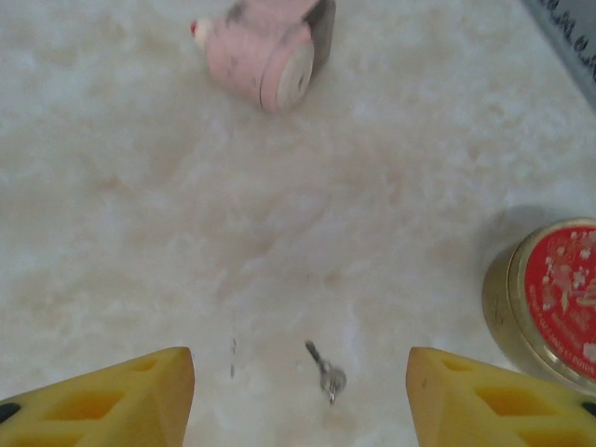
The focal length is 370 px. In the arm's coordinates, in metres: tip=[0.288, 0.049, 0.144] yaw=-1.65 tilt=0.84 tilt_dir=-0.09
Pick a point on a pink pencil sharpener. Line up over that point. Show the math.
Pink pencil sharpener: pixel (265, 47)
Where the gripper would land: (296, 372)
Error right in the image ≈ -0.020 m
Error up in the image ≈ 0.196 m
Image right, in the arm's axes = (cos(yaw), sin(yaw)) = (cos(-1.65), sin(-1.65)) = (-0.079, -0.997)
Image up, in the arm's axes = (-sin(yaw), cos(yaw)) = (0.997, -0.079)
Move = error right · image right + error up · image up = -0.020 · (-0.079, -0.997) + 0.196 · (0.997, -0.079) = (0.197, 0.004) m
Target = tip + move = (0.288, 0.049) + (0.197, 0.004) = (0.485, 0.053) m
Length of the move = √(0.197² + 0.004²) = 0.197 m
Lined up to begin with (within 0.02 m)? 0.197 ≥ 0.02, so no
